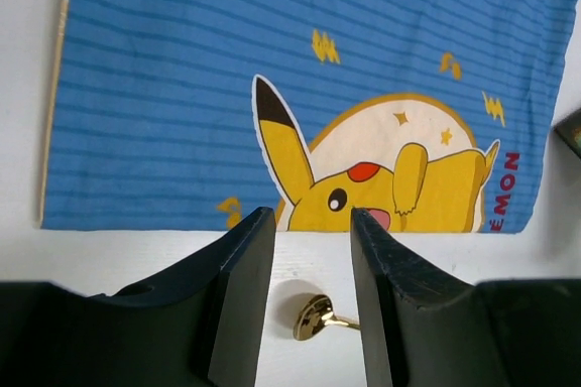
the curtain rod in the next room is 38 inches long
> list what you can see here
a blue pikachu cloth, a gold spoon-like utensil, black gripper fingers and part of a dark object at the right edge, all over a white surface.
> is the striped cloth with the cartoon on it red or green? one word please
blue
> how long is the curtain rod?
38 inches long
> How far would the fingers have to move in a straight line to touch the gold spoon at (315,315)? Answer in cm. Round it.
19 cm.
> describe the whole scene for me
a striped cloth with a big yellow pikachu print is spread out on a white surface. a shiny gold utensil that looks like a spoon lies below it, between two black gripper fingers. part of a dark object pokes in at the right edge.
